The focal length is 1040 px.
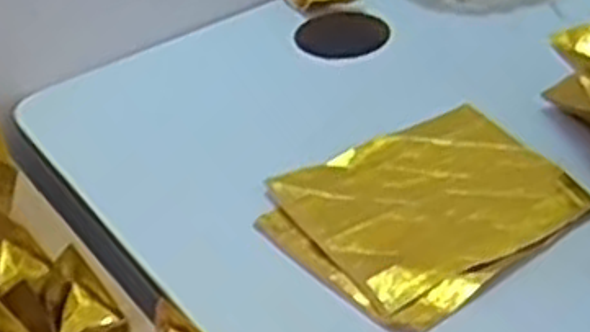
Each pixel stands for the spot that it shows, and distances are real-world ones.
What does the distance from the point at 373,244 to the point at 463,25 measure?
0.736 feet

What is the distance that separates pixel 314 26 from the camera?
0.660 meters

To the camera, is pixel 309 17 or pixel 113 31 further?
pixel 113 31

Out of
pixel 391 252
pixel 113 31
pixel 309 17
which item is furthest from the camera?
pixel 113 31

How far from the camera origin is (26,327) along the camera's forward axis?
45.1 cm

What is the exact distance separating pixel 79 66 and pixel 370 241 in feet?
1.973

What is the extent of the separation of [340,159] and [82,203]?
13.7 centimetres

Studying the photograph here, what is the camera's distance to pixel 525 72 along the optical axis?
644 mm

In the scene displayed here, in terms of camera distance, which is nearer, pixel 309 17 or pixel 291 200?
pixel 291 200

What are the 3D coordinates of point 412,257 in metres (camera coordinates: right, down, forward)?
(0.055, 0.043, 0.483)

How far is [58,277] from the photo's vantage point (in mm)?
462

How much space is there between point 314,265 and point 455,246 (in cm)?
6.7

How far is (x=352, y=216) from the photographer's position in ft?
1.673

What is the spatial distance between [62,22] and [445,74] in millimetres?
463

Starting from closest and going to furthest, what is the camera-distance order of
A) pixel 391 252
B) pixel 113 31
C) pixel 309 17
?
pixel 391 252 → pixel 309 17 → pixel 113 31

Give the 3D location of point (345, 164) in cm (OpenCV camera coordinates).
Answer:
(2.7, -0.1, 55.0)

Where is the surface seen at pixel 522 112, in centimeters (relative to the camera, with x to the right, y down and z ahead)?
(14.4, -3.4, 65.5)

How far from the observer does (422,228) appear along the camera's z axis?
19.61 inches

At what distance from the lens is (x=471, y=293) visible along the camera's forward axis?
0.463m

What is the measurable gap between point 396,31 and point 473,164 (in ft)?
0.588

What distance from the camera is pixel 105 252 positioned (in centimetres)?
52.4

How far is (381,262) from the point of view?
1.566 ft
